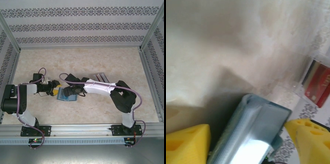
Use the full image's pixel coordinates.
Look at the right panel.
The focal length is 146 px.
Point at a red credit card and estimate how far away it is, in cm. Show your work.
Position in the image: (322, 85)
Opposite edges: (308, 98), (328, 66)
Span in the image = sqrt((328 - 308)^2 + (98 - 66)^2) = 38 px
Actual span: about 8.9 cm
Distance = focal length * actual span / span in the image = 146 * 8.9 / 38 = 34.2 cm
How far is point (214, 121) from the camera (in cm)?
11.6
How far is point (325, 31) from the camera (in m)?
0.35
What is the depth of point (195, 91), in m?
0.08
